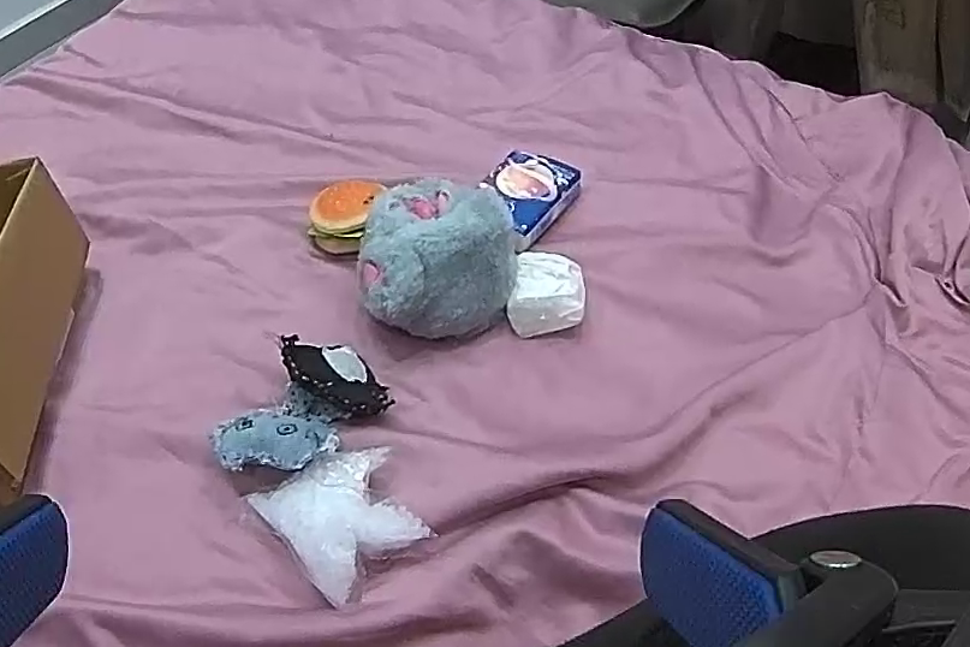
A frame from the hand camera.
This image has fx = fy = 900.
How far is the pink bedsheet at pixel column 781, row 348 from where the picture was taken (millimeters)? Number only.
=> 431
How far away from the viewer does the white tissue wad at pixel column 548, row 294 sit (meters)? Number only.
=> 0.453
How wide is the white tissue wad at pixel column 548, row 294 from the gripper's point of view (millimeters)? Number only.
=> 39
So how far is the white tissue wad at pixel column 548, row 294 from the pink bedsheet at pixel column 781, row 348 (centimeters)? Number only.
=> 12.9
